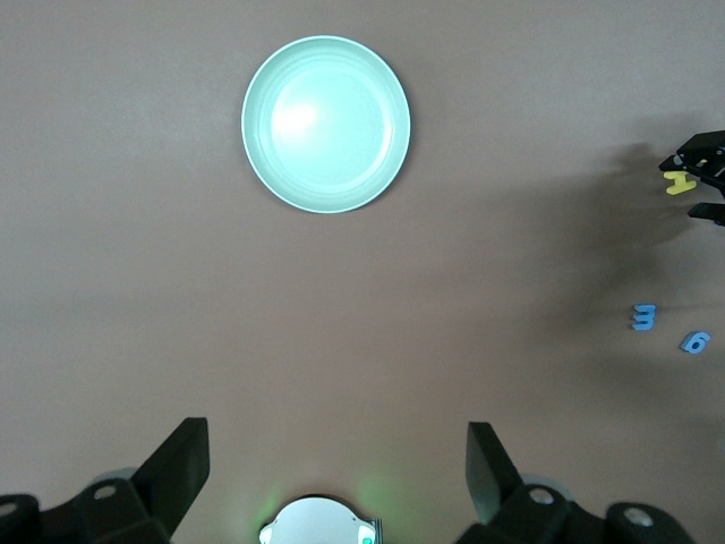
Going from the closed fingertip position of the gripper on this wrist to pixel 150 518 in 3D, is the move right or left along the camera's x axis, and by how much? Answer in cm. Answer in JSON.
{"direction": "left", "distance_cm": 3.3}

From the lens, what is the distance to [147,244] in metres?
0.589

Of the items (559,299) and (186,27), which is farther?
(559,299)

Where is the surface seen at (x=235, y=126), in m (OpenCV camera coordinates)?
(-0.162, -0.187, 0.543)

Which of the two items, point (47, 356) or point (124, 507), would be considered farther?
point (47, 356)

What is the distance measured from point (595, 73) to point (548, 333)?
0.337 m

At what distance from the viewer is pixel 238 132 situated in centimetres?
54.4

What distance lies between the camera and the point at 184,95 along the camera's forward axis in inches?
20.99

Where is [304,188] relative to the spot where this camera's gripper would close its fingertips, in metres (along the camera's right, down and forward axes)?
(-0.068, -0.173, 0.390)

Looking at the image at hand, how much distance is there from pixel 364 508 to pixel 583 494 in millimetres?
353

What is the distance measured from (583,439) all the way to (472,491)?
2.068ft

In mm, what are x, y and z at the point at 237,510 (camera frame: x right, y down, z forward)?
(-212, 385, 717)

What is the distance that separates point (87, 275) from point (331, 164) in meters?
0.373

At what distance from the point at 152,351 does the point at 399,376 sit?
36.1cm

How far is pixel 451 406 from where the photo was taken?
653mm

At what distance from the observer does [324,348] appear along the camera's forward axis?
2.062ft

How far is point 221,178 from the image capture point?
1.842 ft

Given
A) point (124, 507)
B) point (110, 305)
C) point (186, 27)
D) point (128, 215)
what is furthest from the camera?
point (110, 305)

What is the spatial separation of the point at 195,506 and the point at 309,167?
0.580 m

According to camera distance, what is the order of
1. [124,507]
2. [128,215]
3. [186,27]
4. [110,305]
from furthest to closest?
[110,305]
[128,215]
[186,27]
[124,507]

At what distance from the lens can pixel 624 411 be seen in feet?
2.138

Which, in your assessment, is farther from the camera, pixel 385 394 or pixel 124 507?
pixel 385 394

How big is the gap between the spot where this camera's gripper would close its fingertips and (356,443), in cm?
54.6

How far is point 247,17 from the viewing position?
1.665ft

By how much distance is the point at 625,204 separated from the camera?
56.1 cm

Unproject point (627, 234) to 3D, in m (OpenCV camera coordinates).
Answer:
(0.343, -0.056, 0.573)

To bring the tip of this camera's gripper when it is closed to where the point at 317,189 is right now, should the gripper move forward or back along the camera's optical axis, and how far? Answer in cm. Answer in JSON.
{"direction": "forward", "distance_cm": 39.1}
